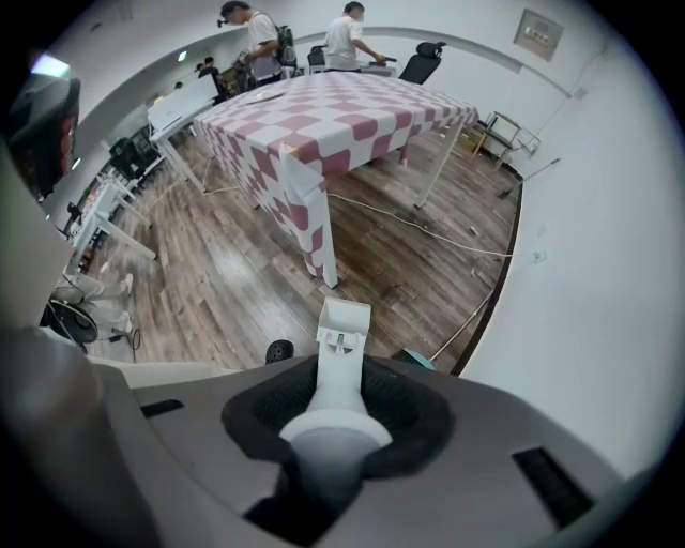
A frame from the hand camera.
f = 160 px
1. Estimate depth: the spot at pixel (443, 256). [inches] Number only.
37.2
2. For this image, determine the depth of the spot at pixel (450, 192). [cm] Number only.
116.1
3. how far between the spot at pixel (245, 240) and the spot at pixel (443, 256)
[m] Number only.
1.344
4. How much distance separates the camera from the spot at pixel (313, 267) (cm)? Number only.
43.8
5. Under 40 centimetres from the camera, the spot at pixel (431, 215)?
no
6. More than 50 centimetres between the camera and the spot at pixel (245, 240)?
yes
